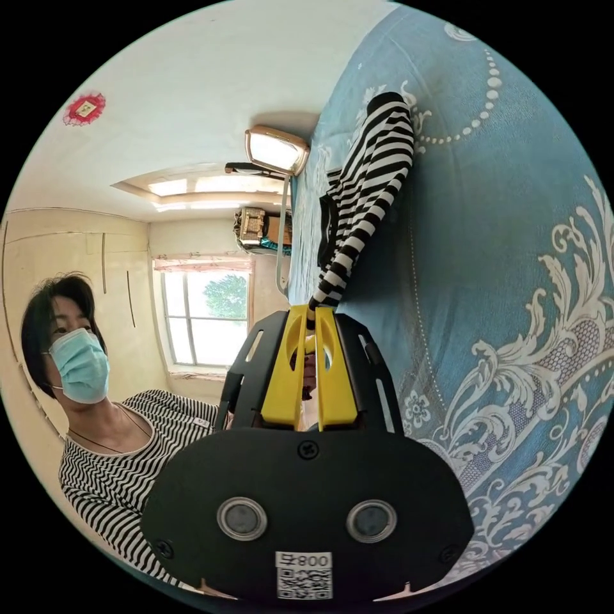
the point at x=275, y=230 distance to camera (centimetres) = 312.9
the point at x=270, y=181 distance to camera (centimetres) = 194.4
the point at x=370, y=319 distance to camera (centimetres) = 32.8
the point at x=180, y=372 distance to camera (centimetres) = 443.1
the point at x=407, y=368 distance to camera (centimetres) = 22.8
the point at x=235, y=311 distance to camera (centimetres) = 452.7
